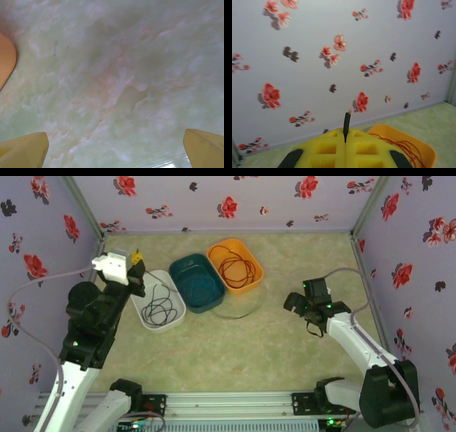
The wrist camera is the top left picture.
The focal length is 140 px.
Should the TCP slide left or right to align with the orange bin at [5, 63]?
left
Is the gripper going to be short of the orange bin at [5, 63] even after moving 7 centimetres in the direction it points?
yes
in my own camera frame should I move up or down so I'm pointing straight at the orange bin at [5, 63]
up
